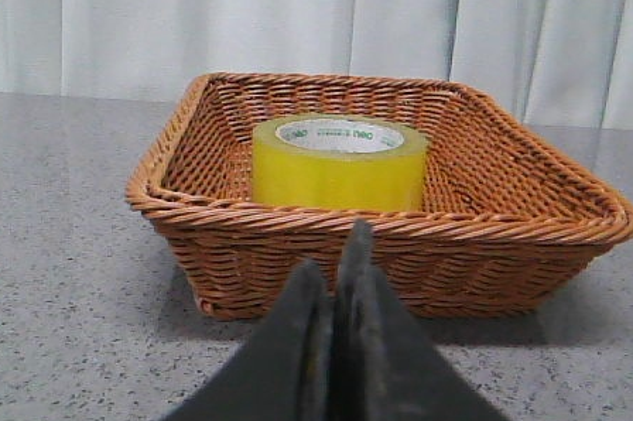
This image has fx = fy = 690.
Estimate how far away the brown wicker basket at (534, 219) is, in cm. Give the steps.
Physical size ≈ 23.9 cm
Edge pixels: (127, 195), (620, 195)
Apparent size = 620 − 127 = 493 px
Depth = focal length × physical size ÷ apparent size = 690 × 23.9 ÷ 493 = 33.5 cm
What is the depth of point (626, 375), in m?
0.316
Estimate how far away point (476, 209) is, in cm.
46.6
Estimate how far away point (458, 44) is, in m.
0.778
